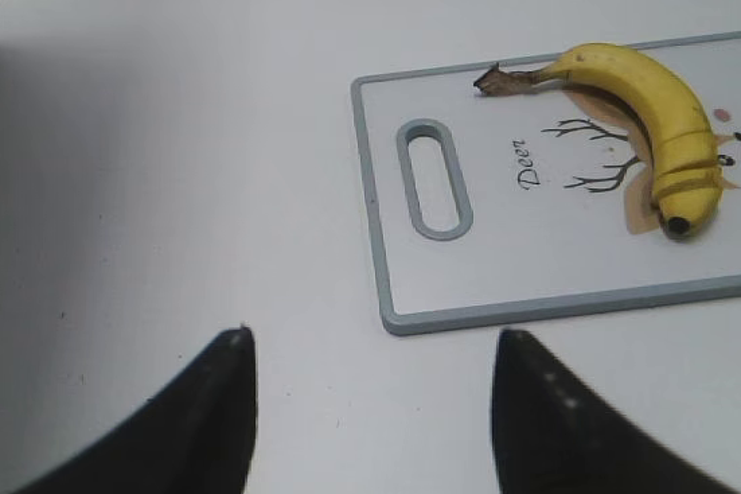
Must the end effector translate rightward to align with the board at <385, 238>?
yep
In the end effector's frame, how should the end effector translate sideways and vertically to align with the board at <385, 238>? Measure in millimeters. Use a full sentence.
In gripper coordinates, pointing the fingers straight at the board at <385, 238> calls for a shift of 11 mm right and 98 mm down.
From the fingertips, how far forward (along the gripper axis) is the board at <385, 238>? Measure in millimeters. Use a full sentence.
Measured along the approach axis, the fingertips are short of the board at <385, 238> by 288 mm.
